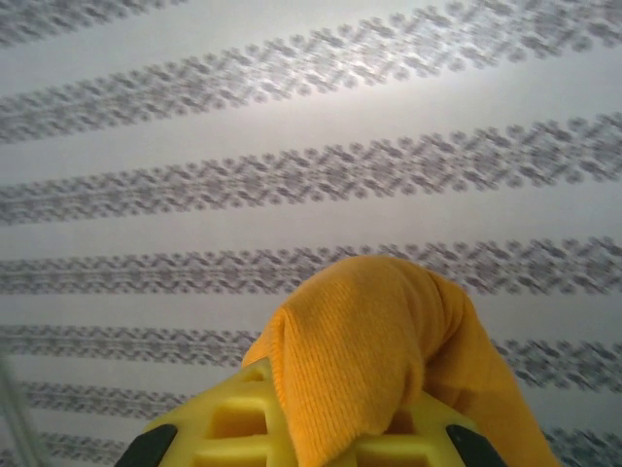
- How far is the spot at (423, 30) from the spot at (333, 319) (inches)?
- The distance is about 17.6 in.
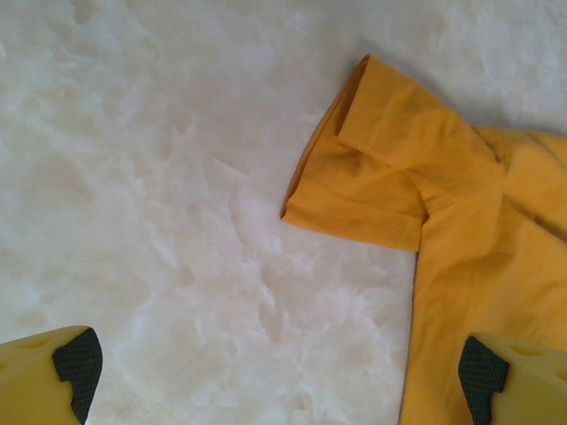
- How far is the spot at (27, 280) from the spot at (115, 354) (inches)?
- The distance is about 2.4 in.
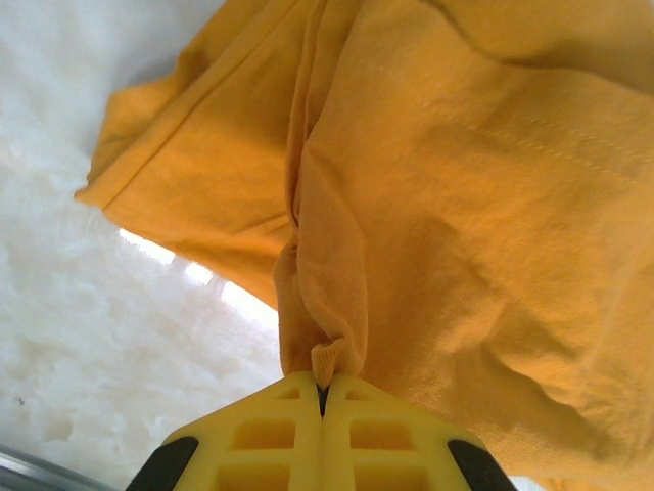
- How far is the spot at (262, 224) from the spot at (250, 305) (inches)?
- The distance is about 1.6 in.
